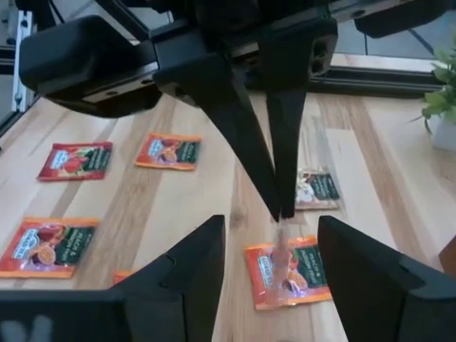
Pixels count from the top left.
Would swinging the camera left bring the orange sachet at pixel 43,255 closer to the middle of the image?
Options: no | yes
yes
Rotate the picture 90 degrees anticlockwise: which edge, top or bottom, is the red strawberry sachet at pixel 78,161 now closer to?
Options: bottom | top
bottom
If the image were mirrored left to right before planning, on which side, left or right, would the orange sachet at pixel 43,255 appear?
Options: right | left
right
